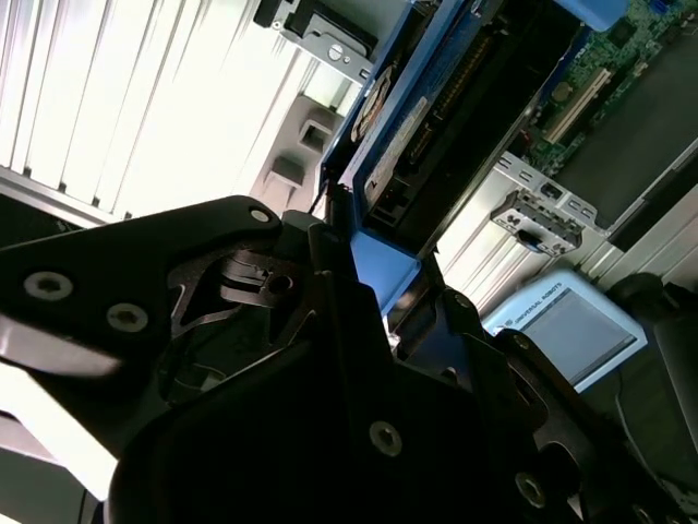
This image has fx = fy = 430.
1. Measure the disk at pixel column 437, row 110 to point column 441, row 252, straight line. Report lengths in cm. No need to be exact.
Approximately 47 cm
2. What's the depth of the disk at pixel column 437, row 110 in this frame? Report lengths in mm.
Approximately 121 mm
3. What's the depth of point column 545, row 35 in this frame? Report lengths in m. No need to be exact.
Approximately 0.11 m
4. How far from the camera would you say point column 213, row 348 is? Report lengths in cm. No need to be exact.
Approximately 169 cm
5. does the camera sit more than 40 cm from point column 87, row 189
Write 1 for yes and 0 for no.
1
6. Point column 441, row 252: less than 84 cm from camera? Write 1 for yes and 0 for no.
1
